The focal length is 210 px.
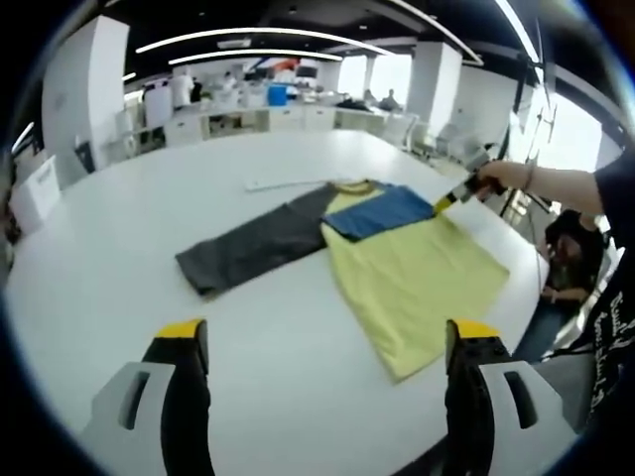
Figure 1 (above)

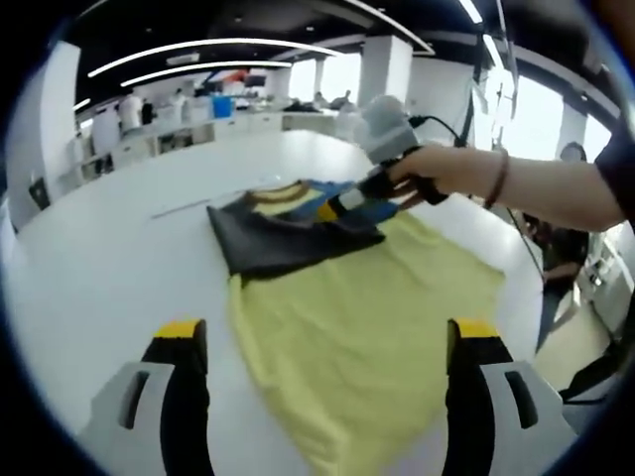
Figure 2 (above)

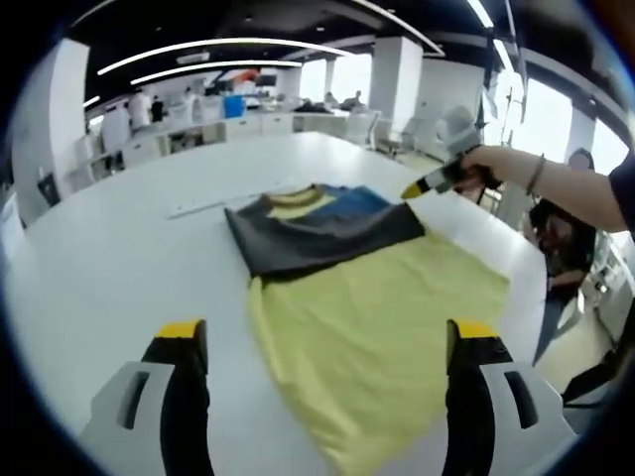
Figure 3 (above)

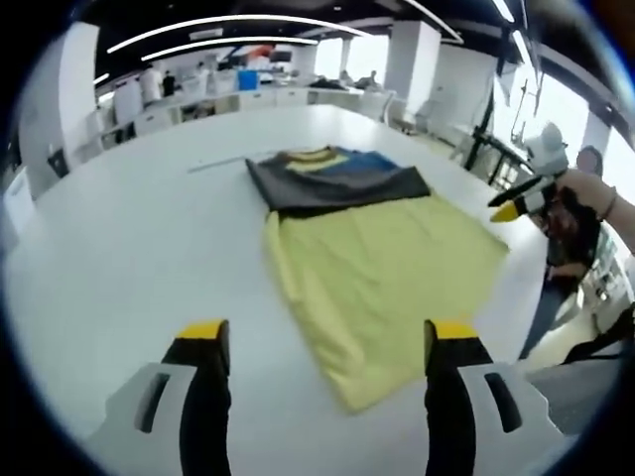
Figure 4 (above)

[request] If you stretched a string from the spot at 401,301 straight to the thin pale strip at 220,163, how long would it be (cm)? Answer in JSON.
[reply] {"estimate_cm": 40.6}
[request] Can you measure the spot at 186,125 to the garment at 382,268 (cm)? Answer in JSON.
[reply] {"estimate_cm": 89.9}
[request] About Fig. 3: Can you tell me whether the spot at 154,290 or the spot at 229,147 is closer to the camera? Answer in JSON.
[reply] {"estimate": "spot at 154,290"}
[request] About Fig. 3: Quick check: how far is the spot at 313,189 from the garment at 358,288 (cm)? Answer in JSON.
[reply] {"estimate_cm": 26.1}
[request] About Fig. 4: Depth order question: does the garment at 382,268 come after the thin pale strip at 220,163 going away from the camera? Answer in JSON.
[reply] {"estimate": false}
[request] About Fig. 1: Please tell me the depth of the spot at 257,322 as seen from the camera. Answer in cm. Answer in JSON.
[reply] {"estimate_cm": 22.9}
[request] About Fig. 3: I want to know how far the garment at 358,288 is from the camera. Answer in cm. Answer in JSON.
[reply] {"estimate_cm": 24.6}
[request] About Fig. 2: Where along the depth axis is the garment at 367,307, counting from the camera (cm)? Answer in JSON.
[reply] {"estimate_cm": 20.9}
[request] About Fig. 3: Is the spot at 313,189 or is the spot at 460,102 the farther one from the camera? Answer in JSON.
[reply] {"estimate": "spot at 460,102"}
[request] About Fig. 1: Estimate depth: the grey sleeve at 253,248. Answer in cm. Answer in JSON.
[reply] {"estimate_cm": 31.9}
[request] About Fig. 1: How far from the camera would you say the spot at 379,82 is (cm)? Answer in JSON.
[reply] {"estimate_cm": 460.6}
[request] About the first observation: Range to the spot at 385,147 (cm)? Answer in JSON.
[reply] {"estimate_cm": 92.8}
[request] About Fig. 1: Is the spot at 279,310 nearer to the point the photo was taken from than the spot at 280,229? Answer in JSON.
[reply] {"estimate": true}
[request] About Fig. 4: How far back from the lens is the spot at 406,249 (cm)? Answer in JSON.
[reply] {"estimate_cm": 25.2}
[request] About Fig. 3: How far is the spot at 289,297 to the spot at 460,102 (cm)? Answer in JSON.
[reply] {"estimate_cm": 477.3}
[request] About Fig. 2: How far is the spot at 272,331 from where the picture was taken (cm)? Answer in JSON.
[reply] {"estimate_cm": 17.6}
